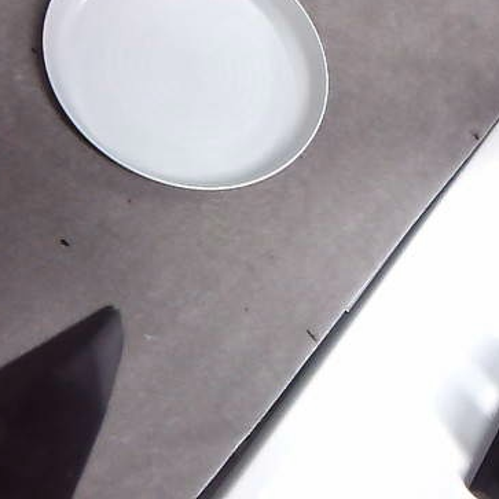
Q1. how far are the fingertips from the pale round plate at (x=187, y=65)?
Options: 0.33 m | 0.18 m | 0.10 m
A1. 0.33 m

